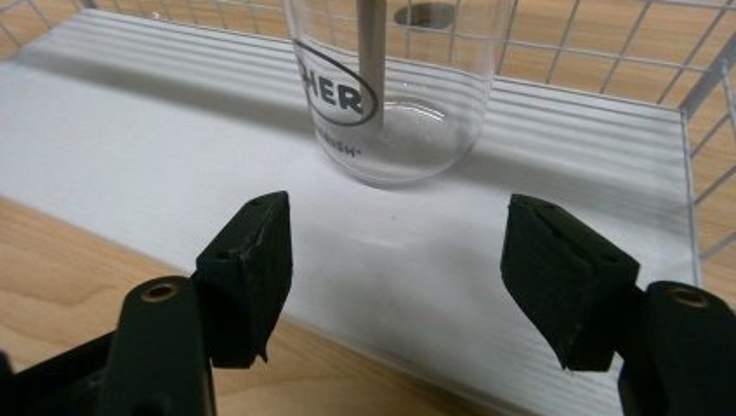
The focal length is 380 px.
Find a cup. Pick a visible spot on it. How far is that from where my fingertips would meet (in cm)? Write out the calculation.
Where the fingertips would meet: pixel (397, 229), depth ≈ 11.2 cm
Cup: pixel (396, 56), depth ≈ 10.5 cm
Ahead = object depth − fingertip depth = 10.5 − 11.2 = -0.7 cm
Right of the fingertips ≈ -0.1 cm
Down from the fingertips ≈ -4.9 cm
Distance = √(ahead² + right² + down²) = √((-0.7)² + (-0.1)² + (-4.9)²) = 5.0 cm
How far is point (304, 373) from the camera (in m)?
0.13
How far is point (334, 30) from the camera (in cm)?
10.2
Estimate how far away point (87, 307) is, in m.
0.15
